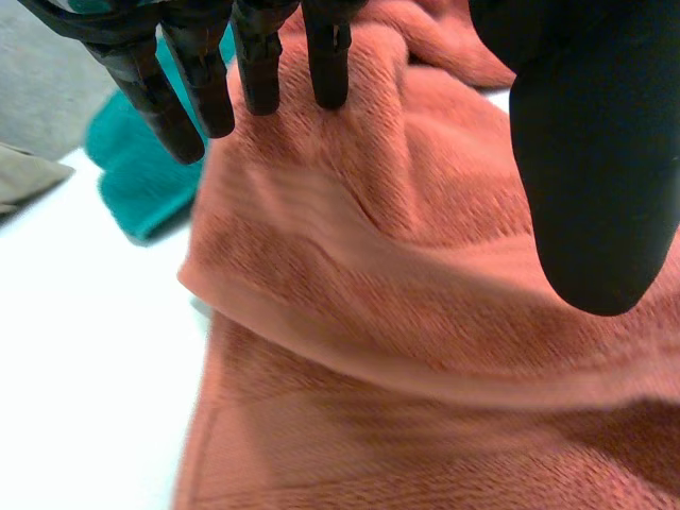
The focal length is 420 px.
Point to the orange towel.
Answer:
[404,320]

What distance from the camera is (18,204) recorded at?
1.322ft
